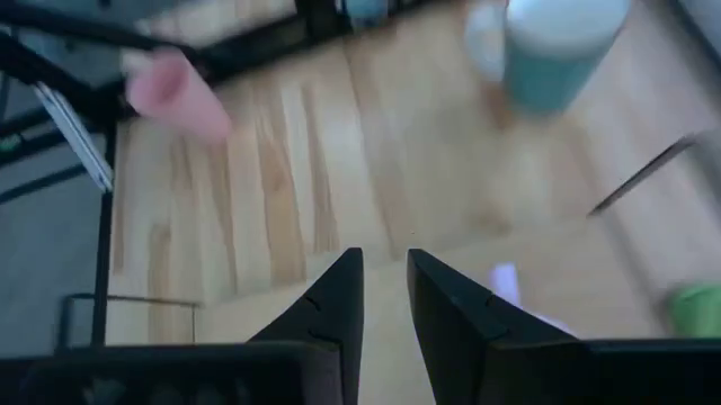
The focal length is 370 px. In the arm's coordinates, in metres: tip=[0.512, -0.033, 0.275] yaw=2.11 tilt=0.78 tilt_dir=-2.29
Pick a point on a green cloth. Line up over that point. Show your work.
Green cloth: at (694, 303)
Where the gripper would land: (450, 319)
Error right in the picture ≈ 0.199 m
Error up in the picture ≈ 0.011 m
Picture right, in the arm's axes = (cos(yaw), sin(yaw)) = (cos(2.11), sin(2.11)) = (-0.513, 0.858)
Picture up, in the arm's axes = (-sin(yaw), cos(yaw)) = (-0.858, -0.513)
Move = error right · picture right + error up · picture up = 0.199 · (-0.513, 0.858) + 0.011 · (-0.858, -0.513) = (-0.112, 0.165) m
New position = tip + move = (0.512, -0.033) + (-0.112, 0.165) = (0.400, 0.132) m
Length of the move = √((-0.112)² + 0.165²) = 0.199 m
Lined up to begin with (within 0.02 m)? 0.199 ≥ 0.02, so no
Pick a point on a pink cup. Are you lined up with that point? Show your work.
Pink cup: at (169, 93)
Where the gripper would land: (450, 319)
Error right in the picture ≈ -0.304 m
Error up in the picture ≈ 0.258 m
Picture right, in the arm's axes = (cos(yaw), sin(yaw)) = (cos(2.11), sin(2.11)) = (-0.513, 0.858)
Picture up, in the arm's axes = (-sin(yaw), cos(yaw)) = (-0.858, -0.513)
Move = error right · picture right + error up · picture up = -0.304 · (-0.513, 0.858) + 0.258 · (-0.858, -0.513) = (-0.065, -0.393) m
New position = tip + move = (0.512, -0.033) + (-0.065, -0.393) = (0.447, -0.426) m
Length of the move = √((-0.065)² + (-0.393)²) = 0.398 m
Lined up (within 0.02 m)? 0.398 ≥ 0.02, so no
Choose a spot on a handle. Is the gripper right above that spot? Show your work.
Handle: at (484, 23)
Where the gripper would land: (450, 319)
Error right in the picture ≈ 0.072 m
Error up in the picture ≈ 0.352 m
Picture right, in the arm's axes = (cos(yaw), sin(yaw)) = (cos(2.11), sin(2.11)) = (-0.513, 0.858)
Picture up, in the arm's axes = (-sin(yaw), cos(yaw)) = (-0.858, -0.513)
Move = error right · picture right + error up · picture up = 0.072 · (-0.513, 0.858) + 0.352 · (-0.858, -0.513) = (-0.339, -0.119) m
New position = tip + move = (0.512, -0.033) + (-0.339, -0.119) = (0.173, -0.152) m
Length of the move = √((-0.339)² + (-0.119)²) = 0.359 m
Lined up (within 0.02 m)? 0.359 ≥ 0.02, so no
